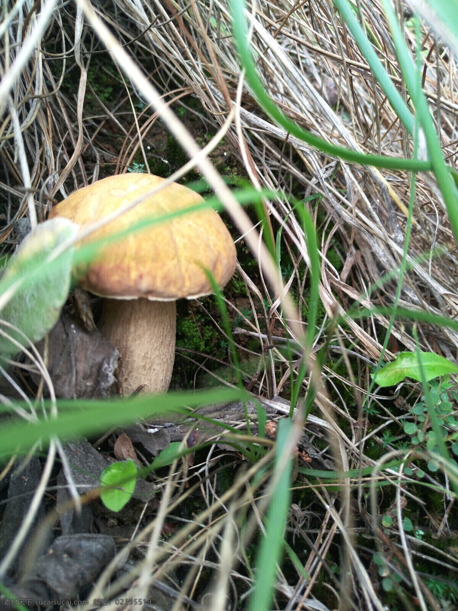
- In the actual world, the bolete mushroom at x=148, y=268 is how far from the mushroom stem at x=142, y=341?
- 54 mm.
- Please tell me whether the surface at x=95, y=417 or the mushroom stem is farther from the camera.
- The mushroom stem.
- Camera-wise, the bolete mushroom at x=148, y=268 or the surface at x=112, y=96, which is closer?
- The bolete mushroom at x=148, y=268.
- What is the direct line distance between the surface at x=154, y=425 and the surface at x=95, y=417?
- 98 mm.
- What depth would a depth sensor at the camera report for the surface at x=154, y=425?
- 217 mm.
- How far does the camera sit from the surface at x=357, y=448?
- 220 mm.
